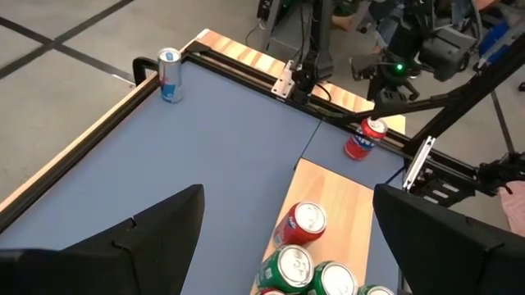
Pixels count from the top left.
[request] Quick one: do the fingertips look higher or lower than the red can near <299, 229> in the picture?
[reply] The fingertips are higher in the picture.
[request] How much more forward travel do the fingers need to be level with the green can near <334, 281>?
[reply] Looks like 18.8 cm.
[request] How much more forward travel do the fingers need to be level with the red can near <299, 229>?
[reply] Looks like 24.6 cm.
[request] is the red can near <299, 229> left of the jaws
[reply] no
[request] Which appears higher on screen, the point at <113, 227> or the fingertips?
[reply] In the photo, the fingertips appear higher than the point at <113, 227>.
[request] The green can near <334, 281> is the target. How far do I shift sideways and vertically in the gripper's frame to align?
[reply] The alignment correction needed for the green can near <334, 281> in the gripper's own frame is 8.6 cm right and 24.3 cm down.
